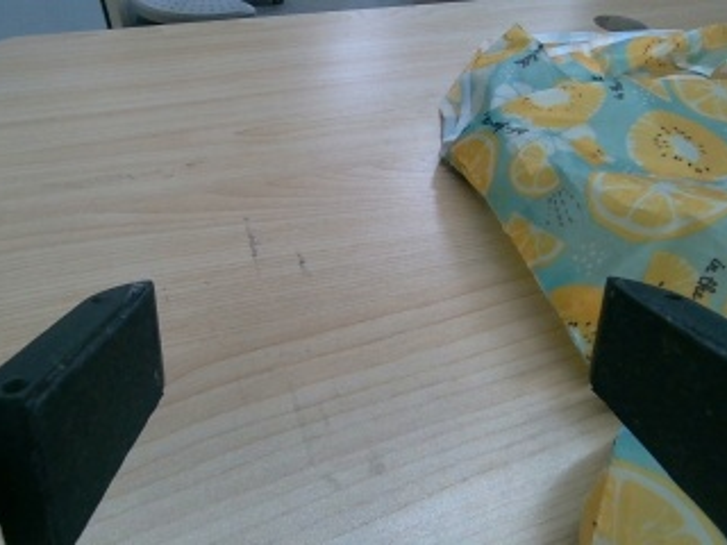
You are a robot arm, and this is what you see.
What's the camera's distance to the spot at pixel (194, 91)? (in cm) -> The camera is 33.9 centimetres from the spot at pixel (194, 91).
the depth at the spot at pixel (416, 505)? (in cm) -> It's about 16.6 centimetres away.
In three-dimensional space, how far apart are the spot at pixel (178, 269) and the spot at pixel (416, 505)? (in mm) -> 145 millimetres
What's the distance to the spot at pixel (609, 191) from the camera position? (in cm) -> The camera is 19.2 centimetres from the spot at pixel (609, 191).
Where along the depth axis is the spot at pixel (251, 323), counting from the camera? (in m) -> It's 0.209 metres away.
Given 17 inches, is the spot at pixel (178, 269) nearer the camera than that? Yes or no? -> yes
